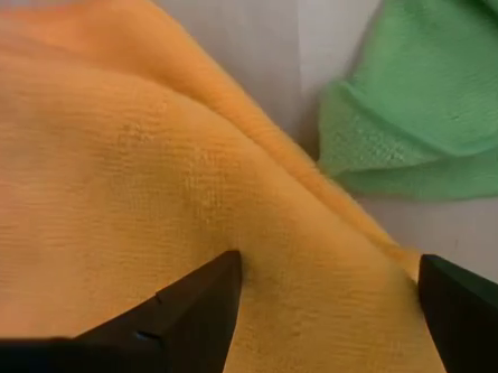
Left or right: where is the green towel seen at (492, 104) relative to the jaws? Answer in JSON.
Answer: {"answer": "right"}
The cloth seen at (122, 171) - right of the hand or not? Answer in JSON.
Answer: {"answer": false}
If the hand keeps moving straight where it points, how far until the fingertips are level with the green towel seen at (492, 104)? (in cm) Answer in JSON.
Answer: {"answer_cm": 2.1}
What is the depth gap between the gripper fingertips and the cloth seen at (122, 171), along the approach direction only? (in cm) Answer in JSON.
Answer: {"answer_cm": 1.0}
